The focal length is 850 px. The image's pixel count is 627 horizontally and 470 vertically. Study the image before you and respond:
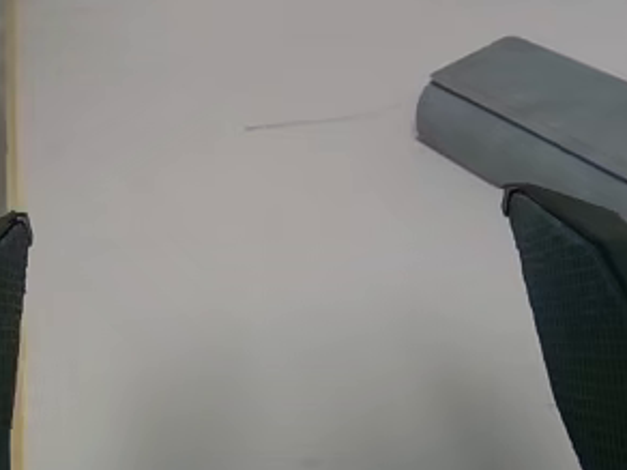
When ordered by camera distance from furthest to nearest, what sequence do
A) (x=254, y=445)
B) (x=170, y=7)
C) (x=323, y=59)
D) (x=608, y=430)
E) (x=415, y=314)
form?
(x=170, y=7) → (x=323, y=59) → (x=415, y=314) → (x=254, y=445) → (x=608, y=430)

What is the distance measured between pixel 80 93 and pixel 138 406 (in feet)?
0.658

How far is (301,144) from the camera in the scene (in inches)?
13.68

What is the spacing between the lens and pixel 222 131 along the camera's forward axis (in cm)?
36.0

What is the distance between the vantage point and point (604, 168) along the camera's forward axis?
279mm

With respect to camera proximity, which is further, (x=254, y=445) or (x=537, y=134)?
(x=537, y=134)

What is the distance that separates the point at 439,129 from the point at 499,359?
10.6 centimetres

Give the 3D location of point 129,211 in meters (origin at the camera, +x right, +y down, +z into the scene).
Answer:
(-0.072, -0.009, 0.323)

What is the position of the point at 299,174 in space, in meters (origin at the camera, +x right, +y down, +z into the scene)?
(-0.006, -0.024, 0.332)

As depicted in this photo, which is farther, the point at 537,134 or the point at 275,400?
the point at 537,134

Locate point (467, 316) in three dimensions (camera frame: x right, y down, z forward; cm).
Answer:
(4.6, 2.5, 26.8)

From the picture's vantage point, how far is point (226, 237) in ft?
1.004

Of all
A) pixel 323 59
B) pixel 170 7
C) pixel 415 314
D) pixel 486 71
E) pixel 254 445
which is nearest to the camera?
pixel 254 445

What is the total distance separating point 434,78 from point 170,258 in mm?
121

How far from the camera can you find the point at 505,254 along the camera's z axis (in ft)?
0.947

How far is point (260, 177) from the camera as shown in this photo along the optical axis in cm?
33.3

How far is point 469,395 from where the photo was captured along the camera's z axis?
0.245 metres

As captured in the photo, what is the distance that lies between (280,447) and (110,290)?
0.091 meters

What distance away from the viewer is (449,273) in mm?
283

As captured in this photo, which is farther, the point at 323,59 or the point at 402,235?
the point at 323,59

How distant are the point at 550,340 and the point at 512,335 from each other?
143 millimetres

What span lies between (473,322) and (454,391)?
0.092 ft

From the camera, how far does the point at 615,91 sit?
0.304m
